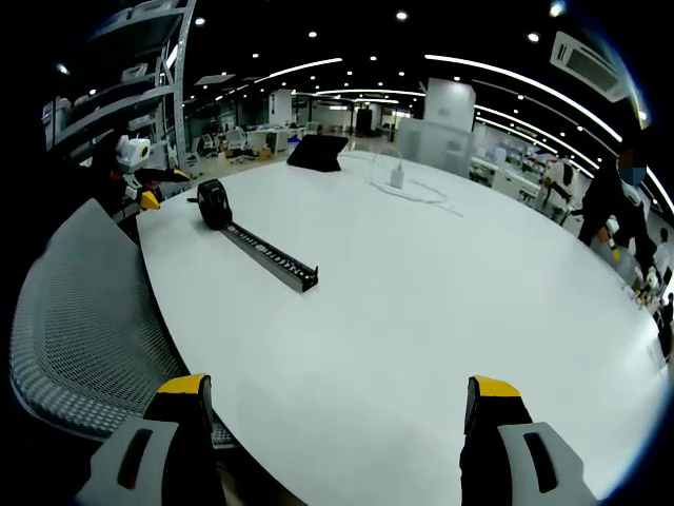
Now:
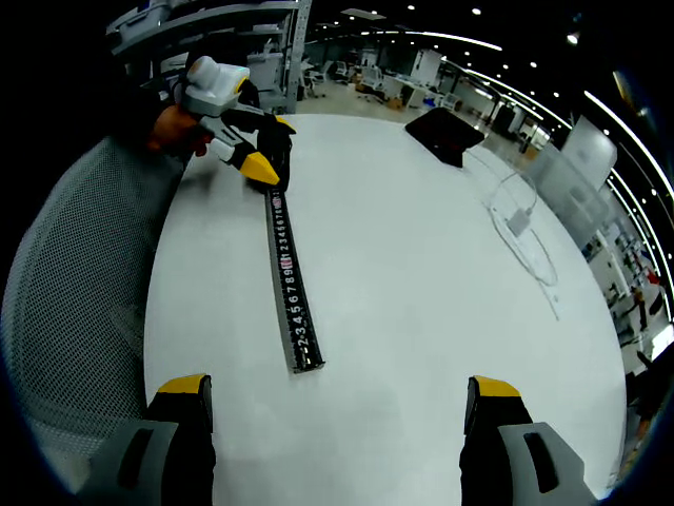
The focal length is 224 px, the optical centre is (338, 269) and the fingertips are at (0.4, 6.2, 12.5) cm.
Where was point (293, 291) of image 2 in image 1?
[275, 256]
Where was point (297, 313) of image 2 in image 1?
[285, 262]
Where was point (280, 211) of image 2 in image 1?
[237, 231]
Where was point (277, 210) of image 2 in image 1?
[235, 231]
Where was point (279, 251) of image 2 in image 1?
[253, 245]
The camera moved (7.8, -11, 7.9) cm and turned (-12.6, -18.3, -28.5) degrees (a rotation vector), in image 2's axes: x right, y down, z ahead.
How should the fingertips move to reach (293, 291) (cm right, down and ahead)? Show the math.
In image 1: (275, 256)
Lens distortion: small
Without the rotation = (275, 256) rotated by (12.6, 18.3, 28.5) degrees = (371, 196)
Shift in y = 196 - 291 = -95 px
Pixels from centre = 196 - 269 = -73 px
Depth = (focal length × move down - pixels from centre × move ahead) / shift = (224 × (-11) - (-73) × 7.9) / (-95) = (-2464 - (-576.7)) / (-95) = -1887.3 / (-95) = 19.9 cm
Right of the camera = (x - centre x) × depth / focal length = (293 - 338) × 19.9 / 224 = -4.0 cm
Down from the camera = (y - centre y) × depth / focal length = (291 - 269) × 19.9 / 224 = 2.0 cm
Offset = (right, down, depth) - fingertips = (-4.0, 2.0, 19.9) - (0.4, 6.2, 12.5) = (-4.4, -4.2, 7.4) cm
Between the fingers? no
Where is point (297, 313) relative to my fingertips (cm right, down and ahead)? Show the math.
In image 1: (285, 262)
Lens distortion: small
Without the rotation = (285, 262) rotated by (12.6, 18.3, 28.5) degrees = (377, 206)
Shift in y = 206 - 313 = -107 px
Pixels from centre = 206 - 269 = -63 px
Depth = (focal length × move down - pixels from centre × move ahead) / shift = (224 × (-11) - (-63) × 7.9) / (-107) = (-2464 - (-497.7)) / (-107) = -1966.3 / (-107) = 18.4 cm
Right of the camera ≈ -3.5 cm
Down from the camera ≈ 3.7 cm
Offset = (right, down, depth) - fingertips = (-3.5, 3.7, 18.4) - (0.4, 6.2, 12.5) = (-3.9, -2.5, 5.9) cm
Between the fingers? no
